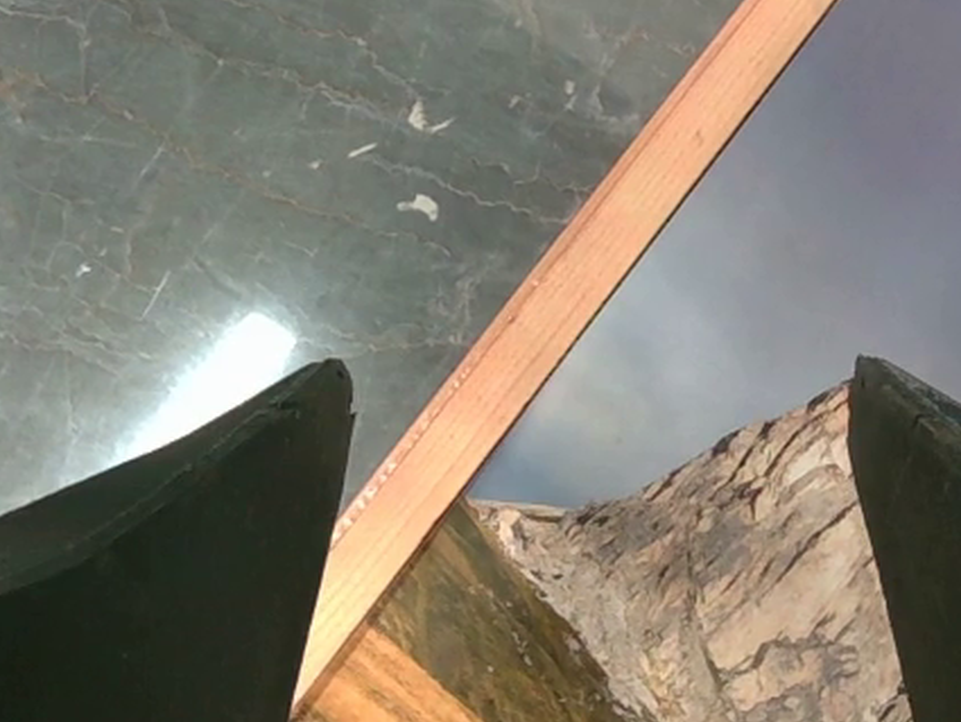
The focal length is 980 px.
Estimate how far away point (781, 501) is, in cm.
23.8
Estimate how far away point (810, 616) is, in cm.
23.3
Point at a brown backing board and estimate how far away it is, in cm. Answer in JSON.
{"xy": [426, 474], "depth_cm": 23.1}
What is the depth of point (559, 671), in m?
0.232
